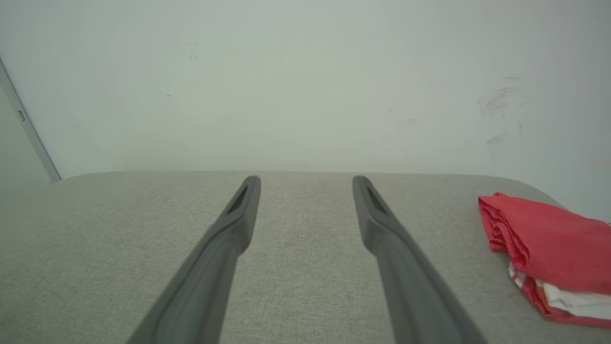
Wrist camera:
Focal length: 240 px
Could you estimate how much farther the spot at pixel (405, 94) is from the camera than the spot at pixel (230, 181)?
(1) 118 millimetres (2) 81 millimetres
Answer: 2
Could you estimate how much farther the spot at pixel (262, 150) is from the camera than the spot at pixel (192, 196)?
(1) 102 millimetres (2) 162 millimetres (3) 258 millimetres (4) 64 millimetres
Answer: 3
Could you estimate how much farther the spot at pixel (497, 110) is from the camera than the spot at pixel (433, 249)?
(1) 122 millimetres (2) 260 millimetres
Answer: 2
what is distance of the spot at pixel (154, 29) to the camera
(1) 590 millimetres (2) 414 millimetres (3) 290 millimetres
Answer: 1
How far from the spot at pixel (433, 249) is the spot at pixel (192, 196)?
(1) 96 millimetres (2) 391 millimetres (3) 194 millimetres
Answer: 2
